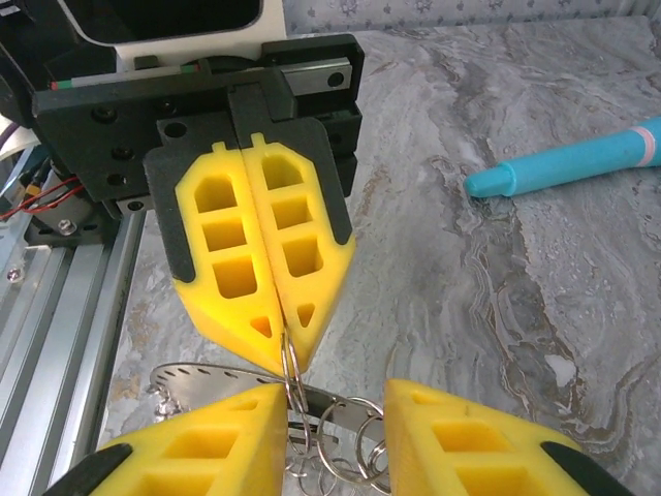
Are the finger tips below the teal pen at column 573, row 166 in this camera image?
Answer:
yes
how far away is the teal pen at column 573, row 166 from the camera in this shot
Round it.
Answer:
35 cm
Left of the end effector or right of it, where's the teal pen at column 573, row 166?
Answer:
right
